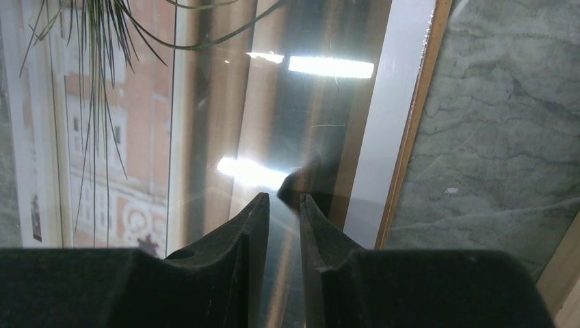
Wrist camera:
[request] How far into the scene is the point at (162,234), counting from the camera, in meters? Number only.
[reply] 0.20
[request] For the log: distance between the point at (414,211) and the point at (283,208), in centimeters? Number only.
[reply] 7
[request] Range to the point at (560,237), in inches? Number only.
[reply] 5
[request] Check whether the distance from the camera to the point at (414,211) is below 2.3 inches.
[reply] no
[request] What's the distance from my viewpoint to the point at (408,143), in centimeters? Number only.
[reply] 13
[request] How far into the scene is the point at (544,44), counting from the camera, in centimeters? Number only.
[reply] 11
